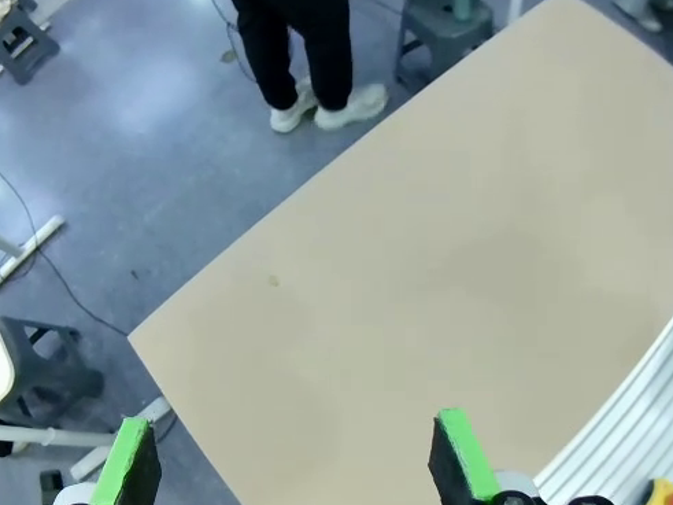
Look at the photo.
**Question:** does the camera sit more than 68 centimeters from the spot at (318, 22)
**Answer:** yes

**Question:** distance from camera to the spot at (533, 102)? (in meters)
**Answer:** 0.862 meters

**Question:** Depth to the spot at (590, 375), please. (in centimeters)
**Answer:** 67.5 centimeters

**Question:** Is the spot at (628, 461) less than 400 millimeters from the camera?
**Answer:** no

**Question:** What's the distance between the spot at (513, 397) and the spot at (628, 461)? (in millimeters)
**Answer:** 318 millimeters

